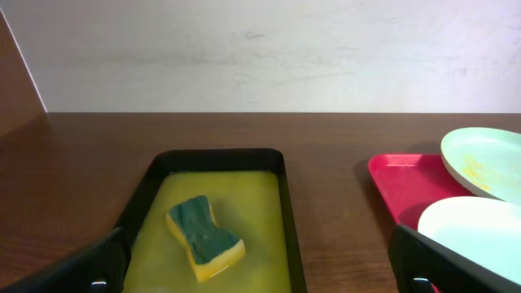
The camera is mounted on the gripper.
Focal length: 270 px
- If the gripper had to move its fingertip point to the sponge, what x, y, z displacement in millimeters along the camera axes (x right, y down, z forward) would that be?
= -46, 66, 167
